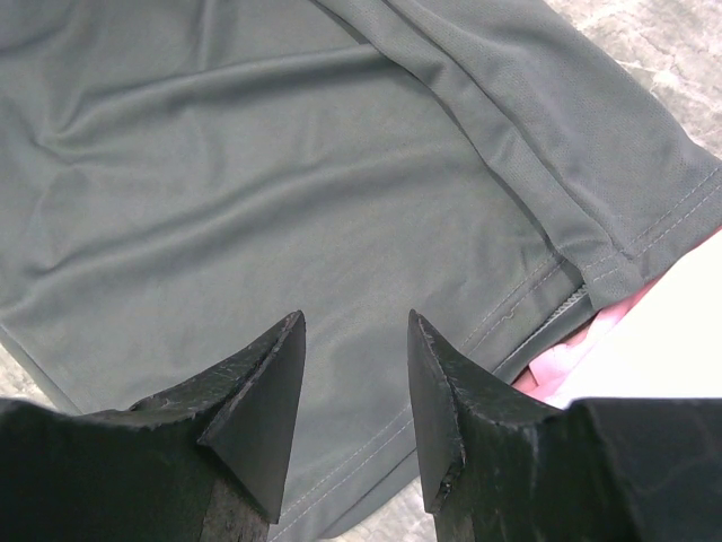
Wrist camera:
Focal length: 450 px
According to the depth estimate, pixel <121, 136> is 25.5 centimeters from the camera.
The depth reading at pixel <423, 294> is 23.1 centimeters.
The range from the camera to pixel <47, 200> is 26.1 centimeters.
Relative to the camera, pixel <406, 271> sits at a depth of 23.3 centimeters.
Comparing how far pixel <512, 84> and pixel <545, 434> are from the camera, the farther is pixel <512, 84>.
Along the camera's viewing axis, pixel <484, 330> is 22.7 centimeters out.
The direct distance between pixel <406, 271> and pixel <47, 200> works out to 21.6 centimeters.
